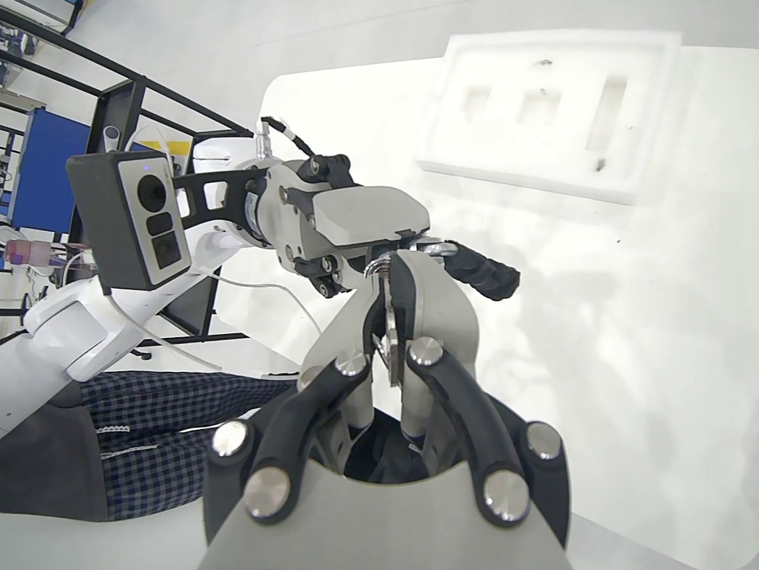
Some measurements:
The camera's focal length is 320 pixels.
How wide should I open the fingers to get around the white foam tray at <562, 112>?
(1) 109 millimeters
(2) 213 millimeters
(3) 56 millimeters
(2)
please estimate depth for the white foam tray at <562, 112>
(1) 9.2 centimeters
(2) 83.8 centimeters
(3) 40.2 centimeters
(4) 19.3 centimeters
(3)
